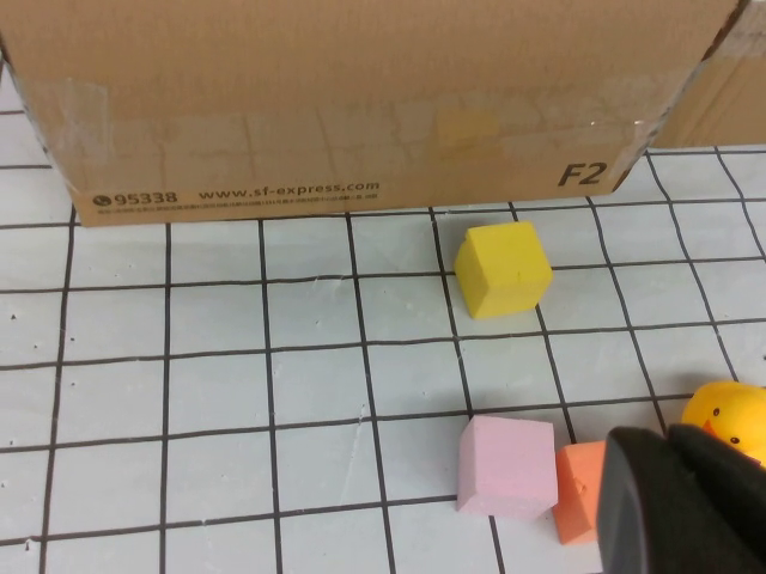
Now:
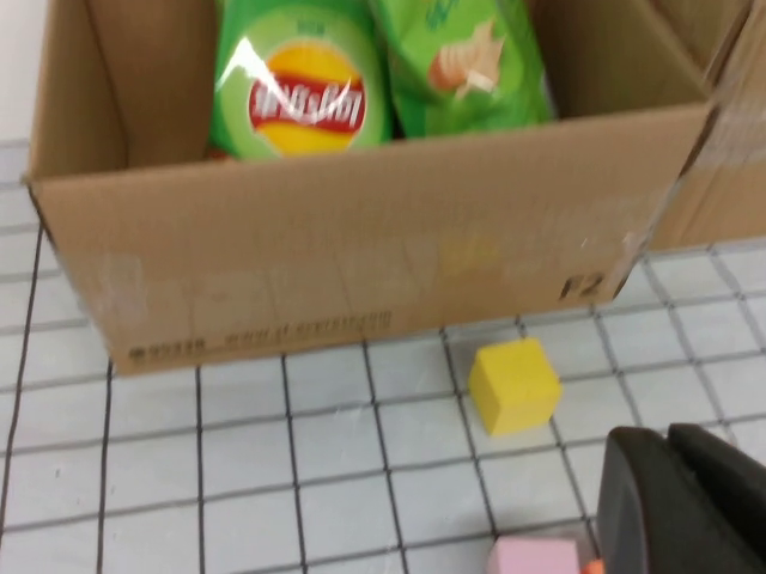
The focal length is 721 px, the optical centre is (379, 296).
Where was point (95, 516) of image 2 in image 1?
[52, 363]
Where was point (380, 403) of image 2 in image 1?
[360, 276]
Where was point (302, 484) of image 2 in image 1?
[274, 350]
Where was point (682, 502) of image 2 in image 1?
on the gripper
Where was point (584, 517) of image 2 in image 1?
[563, 403]
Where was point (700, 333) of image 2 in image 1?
[698, 233]
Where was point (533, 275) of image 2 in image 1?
[535, 154]
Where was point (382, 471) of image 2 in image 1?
[359, 344]
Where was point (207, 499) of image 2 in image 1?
[174, 356]
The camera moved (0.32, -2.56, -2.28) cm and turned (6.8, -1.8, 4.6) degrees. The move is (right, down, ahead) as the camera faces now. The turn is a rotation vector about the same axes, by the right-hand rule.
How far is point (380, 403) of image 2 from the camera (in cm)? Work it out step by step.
In image 1: (360, 276)
Lens distortion: small
Without the rotation = (360, 276) rotated by (-6.8, 1.8, -4.6) degrees = (385, 362)
Shift in y = 362 - 403 = -41 px
Pixels from centre = 362 - 296 = 66 px
Depth = (focal length · move down - pixels from centre · move ahead) / shift = (721 · (-2.56) - 66 · (-2.28)) / (-41) = (-1845.76 - (-150.48)) / (-41) = -1695.28 / (-41) = 41.3 cm
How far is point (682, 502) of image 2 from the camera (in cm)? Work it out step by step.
In image 1: it moves with the camera, so can't triangulate
Estimated depth ≈ 8.7 cm
